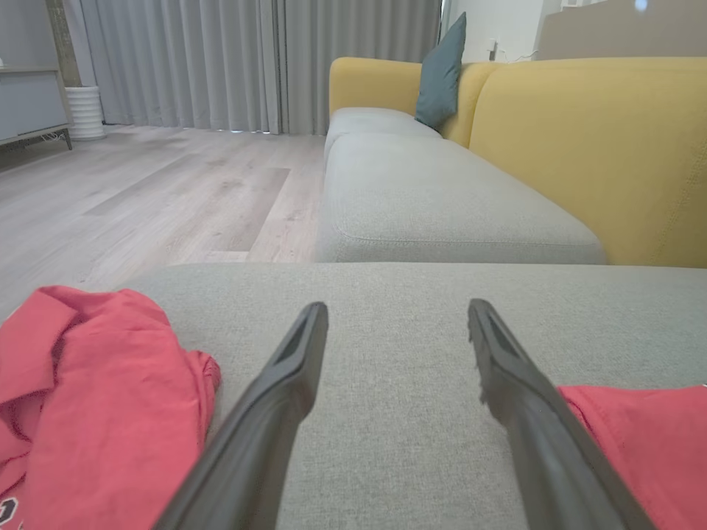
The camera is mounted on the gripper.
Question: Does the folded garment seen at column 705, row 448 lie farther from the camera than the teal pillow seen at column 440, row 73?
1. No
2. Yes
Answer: 1.

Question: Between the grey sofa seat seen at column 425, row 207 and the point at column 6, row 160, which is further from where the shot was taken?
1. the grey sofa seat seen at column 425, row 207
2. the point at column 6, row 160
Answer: 2.

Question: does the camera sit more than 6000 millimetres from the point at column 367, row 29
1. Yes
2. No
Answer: 2.

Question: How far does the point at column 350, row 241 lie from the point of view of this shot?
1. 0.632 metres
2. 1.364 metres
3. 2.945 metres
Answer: 1.

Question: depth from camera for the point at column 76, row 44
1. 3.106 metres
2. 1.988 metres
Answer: 1.

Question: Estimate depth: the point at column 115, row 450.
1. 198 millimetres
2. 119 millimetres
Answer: 1.

